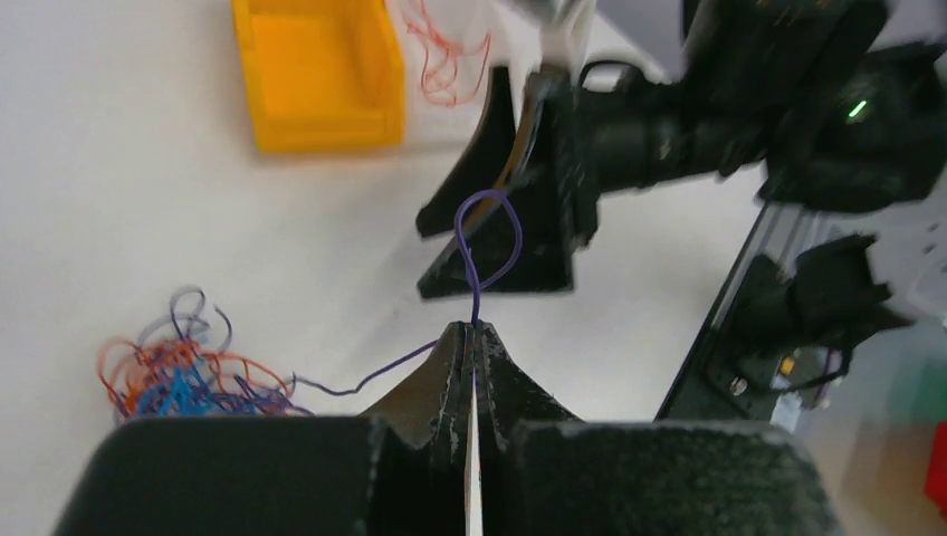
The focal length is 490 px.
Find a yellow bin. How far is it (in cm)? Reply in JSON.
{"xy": [321, 53], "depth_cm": 45.4}
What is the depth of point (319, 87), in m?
0.439
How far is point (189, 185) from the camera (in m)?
0.372
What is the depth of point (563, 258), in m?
0.246
